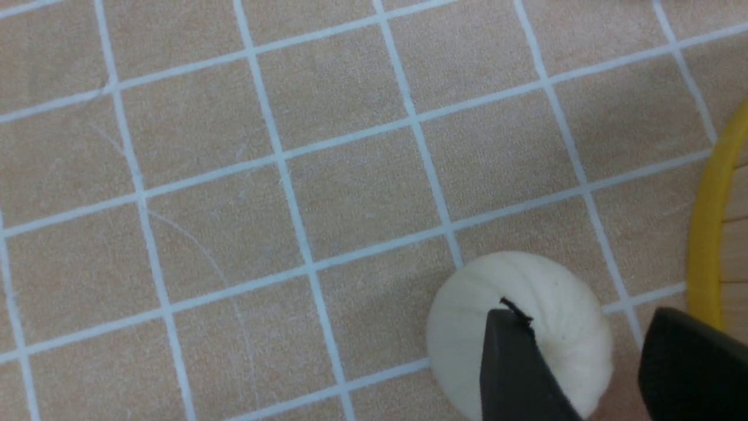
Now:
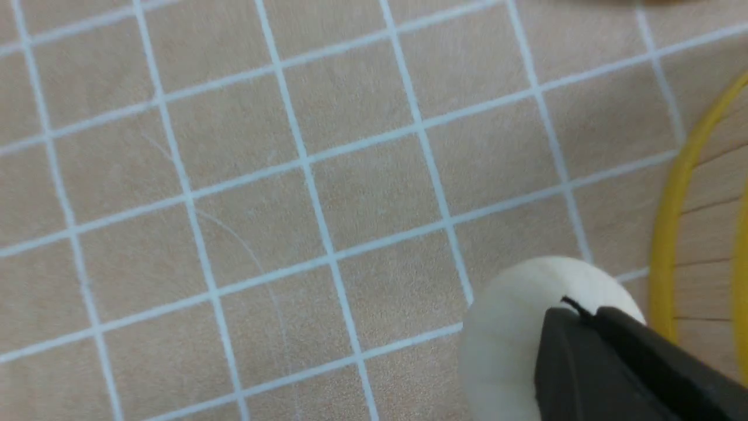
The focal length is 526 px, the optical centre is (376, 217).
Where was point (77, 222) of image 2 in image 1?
[6, 224]
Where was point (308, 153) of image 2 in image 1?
[284, 148]
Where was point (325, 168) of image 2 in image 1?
[304, 164]
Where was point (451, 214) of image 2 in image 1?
[451, 218]
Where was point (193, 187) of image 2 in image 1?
[147, 185]
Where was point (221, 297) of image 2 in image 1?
[175, 314]
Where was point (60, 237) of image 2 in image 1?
out of view
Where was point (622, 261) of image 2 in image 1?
[654, 274]
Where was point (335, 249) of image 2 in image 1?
[315, 258]
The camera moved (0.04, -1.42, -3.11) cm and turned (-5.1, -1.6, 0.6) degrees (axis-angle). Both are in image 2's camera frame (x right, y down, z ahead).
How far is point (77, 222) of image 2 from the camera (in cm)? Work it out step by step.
In image 1: (6, 224)
Lens distortion: small
With the camera's turn undone = (6, 224) rotated by (5.1, 1.6, -0.6) degrees = (27, 181)
Shift in x = 27 - 77 = -50 px
Pixels from centre = 27 - 376 = -349 px
Depth = (focal length · move right - pixels from centre · move ahead) / shift = (526 · 0.04 - (-349) · (-3.11)) / (-50) = (21.04 - 1085.39) / (-50) = -1064.35 / (-50) = 21.3 cm
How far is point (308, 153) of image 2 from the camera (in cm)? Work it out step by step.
In image 1: (284, 148)
Lens distortion: small
With the camera's turn undone = (284, 148) rotated by (5.1, 1.6, -0.6) degrees = (297, 101)
Shift in y = 101 - 153 = -52 px
Pixels from centre = 101 - 217 = -116 px
Depth = (focal length · move down - pixels from centre · move ahead) / shift = (526 · (-1.42) - (-116) · (-3.11)) / (-52) = (-746.92 - 360.76) / (-52) = -1107.68 / (-52) = 21.3 cm
